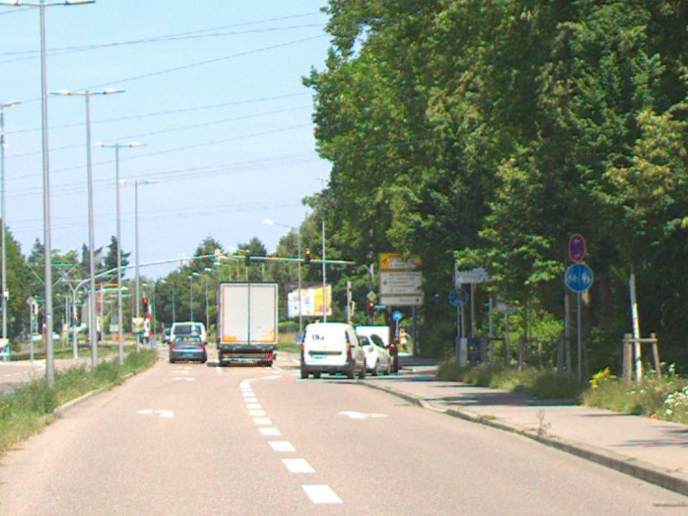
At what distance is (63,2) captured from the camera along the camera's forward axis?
71.2 meters

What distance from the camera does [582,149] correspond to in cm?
7085

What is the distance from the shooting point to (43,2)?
71.1 meters

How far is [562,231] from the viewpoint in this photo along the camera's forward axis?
70772 millimetres

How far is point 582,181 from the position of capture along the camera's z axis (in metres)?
70.4

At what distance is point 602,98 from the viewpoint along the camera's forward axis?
70.7 meters
